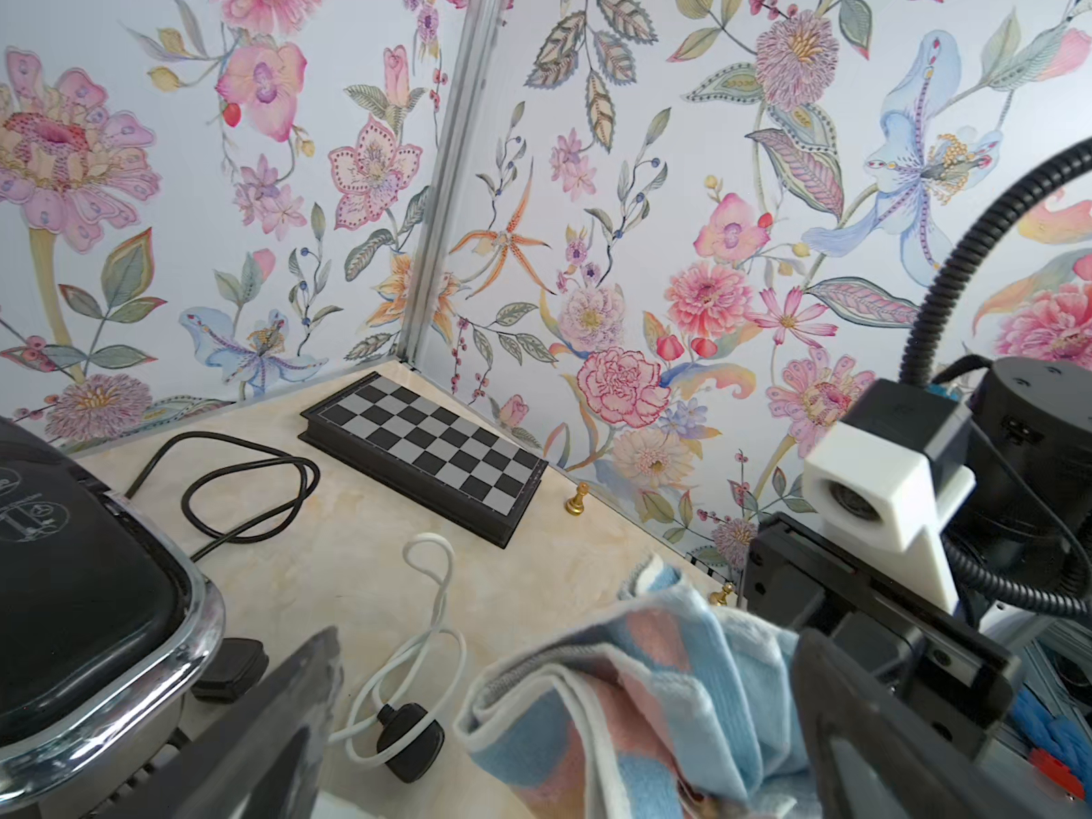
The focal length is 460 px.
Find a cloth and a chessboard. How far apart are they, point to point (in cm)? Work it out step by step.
Cloth: pixel (640, 714), depth ≈ 13.6 cm
Chessboard: pixel (377, 424), depth ≈ 64.5 cm
Difference in the image plane ≈ 29.5 cm
Depth difference = 64.5 − 13.6 = 50.9 cm
Total distance = √(difference in the image plane² + depth difference²) = √(29.5² + 50.9²) = 58.8 cm
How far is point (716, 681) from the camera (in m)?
0.131
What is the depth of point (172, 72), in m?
0.432
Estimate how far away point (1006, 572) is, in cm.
20.0
